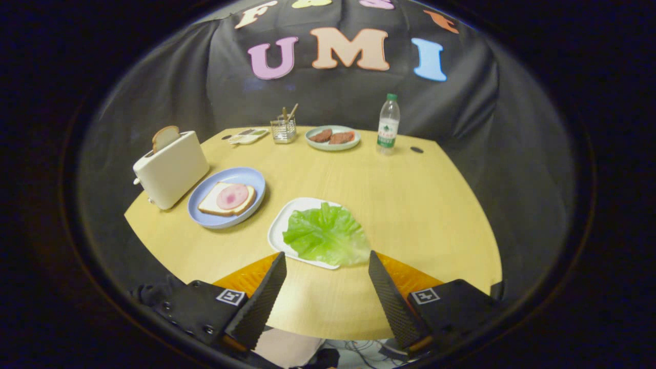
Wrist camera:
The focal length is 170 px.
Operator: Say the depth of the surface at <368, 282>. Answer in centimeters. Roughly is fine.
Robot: 22 centimeters.
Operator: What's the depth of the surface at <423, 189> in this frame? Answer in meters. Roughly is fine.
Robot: 0.40 meters.
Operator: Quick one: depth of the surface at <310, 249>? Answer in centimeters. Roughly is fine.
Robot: 26 centimeters.
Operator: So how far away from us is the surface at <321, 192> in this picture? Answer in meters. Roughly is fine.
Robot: 0.40 meters.
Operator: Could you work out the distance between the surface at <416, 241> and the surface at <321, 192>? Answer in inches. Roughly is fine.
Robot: 10 inches.
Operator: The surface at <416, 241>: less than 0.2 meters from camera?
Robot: No.
